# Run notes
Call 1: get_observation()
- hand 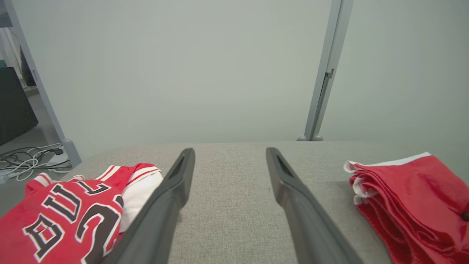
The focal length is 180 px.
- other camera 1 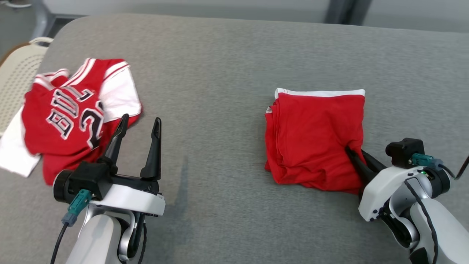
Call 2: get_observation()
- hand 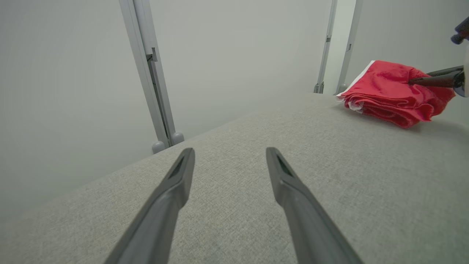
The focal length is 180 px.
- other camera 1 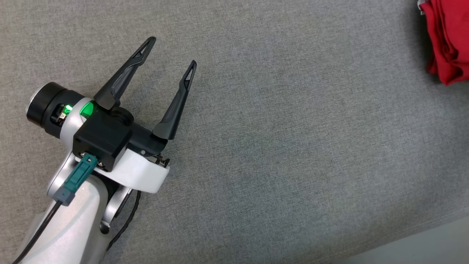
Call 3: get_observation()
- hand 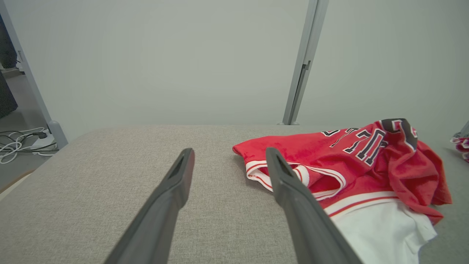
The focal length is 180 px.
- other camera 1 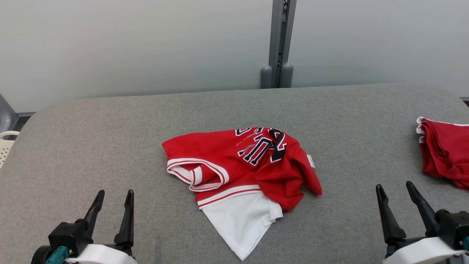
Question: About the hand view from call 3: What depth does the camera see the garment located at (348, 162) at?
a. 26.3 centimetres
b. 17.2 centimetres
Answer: a. 26.3 centimetres

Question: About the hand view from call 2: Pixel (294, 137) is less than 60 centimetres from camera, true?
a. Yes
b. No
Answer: a. Yes

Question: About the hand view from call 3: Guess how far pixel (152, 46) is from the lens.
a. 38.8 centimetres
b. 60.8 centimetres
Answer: b. 60.8 centimetres

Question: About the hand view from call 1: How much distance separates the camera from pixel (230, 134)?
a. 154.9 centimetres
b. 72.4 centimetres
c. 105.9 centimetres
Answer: b. 72.4 centimetres

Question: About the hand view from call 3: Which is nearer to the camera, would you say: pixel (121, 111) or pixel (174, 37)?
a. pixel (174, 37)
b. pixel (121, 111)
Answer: a. pixel (174, 37)

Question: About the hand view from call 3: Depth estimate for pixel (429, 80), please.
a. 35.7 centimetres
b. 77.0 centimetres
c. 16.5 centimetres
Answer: b. 77.0 centimetres

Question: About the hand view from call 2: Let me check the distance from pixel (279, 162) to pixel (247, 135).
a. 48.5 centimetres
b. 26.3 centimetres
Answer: b. 26.3 centimetres

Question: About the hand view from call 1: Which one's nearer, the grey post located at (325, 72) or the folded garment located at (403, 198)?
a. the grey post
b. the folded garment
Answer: b. the folded garment

